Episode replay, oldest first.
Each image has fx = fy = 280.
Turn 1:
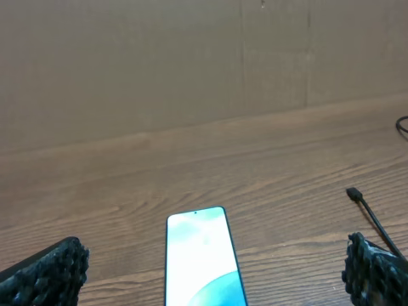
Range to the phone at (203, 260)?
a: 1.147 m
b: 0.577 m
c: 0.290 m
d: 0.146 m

c

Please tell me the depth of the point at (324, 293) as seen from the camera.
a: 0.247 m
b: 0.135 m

a

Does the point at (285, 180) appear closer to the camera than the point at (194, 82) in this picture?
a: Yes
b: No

a

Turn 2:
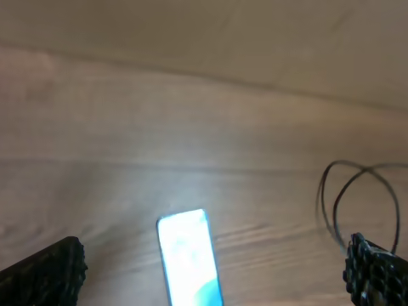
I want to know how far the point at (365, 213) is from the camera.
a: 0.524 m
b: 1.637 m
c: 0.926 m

a

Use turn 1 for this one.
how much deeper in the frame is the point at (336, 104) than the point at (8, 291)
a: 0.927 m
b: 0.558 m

b

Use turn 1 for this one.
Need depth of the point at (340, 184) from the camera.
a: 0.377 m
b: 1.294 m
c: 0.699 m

a

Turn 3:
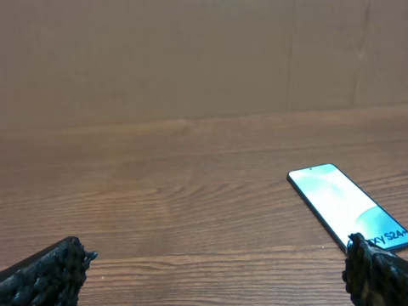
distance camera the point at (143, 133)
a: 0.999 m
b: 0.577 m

b

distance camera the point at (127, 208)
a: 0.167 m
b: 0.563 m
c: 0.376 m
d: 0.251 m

c

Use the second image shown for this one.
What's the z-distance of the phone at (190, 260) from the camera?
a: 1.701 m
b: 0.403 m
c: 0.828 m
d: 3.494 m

b

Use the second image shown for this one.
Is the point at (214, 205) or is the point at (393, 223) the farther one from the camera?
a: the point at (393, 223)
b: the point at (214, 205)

a

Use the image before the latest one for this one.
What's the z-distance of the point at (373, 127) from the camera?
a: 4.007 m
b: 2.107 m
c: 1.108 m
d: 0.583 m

d

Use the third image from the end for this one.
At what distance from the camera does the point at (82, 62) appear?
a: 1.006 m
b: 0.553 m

b

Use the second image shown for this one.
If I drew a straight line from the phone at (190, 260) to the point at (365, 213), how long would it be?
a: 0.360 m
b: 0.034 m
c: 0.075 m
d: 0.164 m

a

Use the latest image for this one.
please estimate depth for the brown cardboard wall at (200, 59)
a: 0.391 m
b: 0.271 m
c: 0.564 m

c

